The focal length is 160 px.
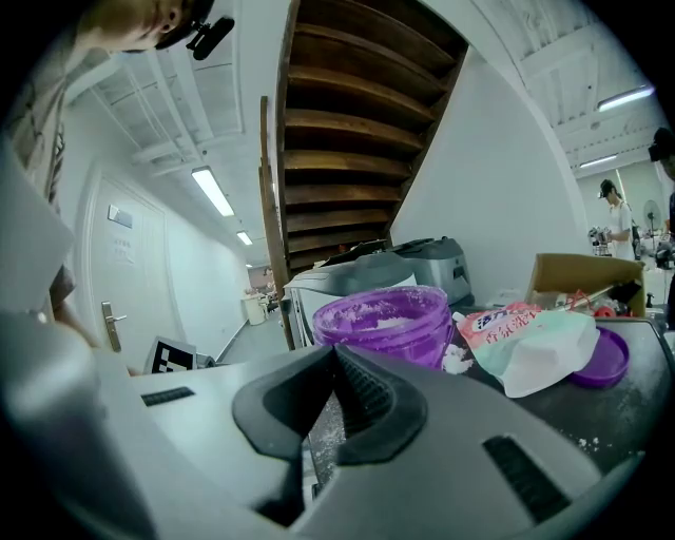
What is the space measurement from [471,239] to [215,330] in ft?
11.339

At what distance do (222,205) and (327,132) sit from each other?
1886mm

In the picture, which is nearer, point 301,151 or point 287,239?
point 301,151

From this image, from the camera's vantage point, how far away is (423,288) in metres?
0.217

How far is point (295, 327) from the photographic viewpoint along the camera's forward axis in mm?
796

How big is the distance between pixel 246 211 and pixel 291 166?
8.279 feet

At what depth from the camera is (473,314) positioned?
1.088 ft

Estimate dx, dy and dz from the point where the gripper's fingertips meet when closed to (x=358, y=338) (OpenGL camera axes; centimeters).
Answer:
(2.3, -0.7, -1.9)

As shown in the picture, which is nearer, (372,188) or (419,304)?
(419,304)

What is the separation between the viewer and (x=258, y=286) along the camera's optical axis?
413.9 centimetres

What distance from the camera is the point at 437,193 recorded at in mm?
1191

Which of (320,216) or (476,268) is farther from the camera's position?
(320,216)

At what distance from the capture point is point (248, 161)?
5.396 ft

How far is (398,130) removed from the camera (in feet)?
3.349

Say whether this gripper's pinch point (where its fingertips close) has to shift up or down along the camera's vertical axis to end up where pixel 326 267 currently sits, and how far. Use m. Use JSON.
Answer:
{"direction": "up", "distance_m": 0.051}

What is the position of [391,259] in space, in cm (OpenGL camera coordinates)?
(21.3, 2.7, -62.1)

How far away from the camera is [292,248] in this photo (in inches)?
61.77

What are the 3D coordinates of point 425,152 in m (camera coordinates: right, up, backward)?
(0.777, 1.028, -1.141)

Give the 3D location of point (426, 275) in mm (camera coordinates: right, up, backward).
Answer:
(561, -58, -942)

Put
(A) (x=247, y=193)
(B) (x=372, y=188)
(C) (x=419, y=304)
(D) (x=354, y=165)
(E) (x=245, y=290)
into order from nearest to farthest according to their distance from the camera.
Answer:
(C) (x=419, y=304) < (D) (x=354, y=165) < (B) (x=372, y=188) < (A) (x=247, y=193) < (E) (x=245, y=290)

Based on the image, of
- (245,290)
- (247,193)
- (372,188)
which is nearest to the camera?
(372,188)

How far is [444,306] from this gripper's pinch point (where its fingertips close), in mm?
120

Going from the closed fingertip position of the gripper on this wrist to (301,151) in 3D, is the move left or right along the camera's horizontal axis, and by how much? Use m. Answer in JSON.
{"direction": "left", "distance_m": 0.259}

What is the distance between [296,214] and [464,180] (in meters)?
1.429

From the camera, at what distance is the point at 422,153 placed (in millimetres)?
1165

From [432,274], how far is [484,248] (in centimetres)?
52.5

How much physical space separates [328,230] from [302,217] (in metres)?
0.387
